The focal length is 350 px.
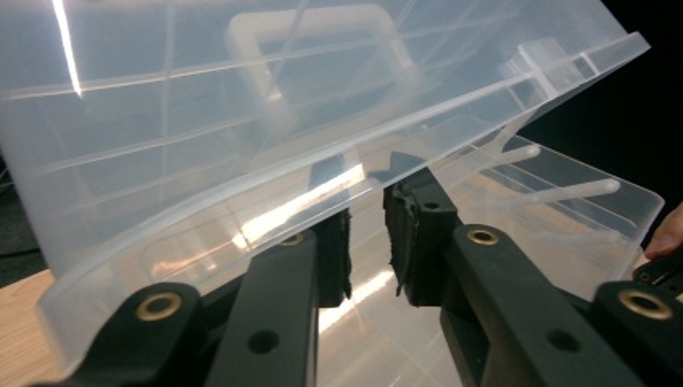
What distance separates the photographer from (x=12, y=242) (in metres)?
1.204

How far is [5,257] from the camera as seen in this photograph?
115.3cm

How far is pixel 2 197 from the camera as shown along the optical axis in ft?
4.524

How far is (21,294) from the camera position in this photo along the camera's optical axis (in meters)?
0.333

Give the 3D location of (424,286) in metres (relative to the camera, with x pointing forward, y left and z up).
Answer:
(0.089, -0.021, -0.024)

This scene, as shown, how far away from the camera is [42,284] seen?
1.126 ft

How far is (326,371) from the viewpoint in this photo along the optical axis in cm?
28.7

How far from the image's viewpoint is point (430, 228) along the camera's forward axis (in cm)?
8.3

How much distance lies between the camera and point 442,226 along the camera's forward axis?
0.083 meters

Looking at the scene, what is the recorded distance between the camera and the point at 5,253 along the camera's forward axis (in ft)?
3.822
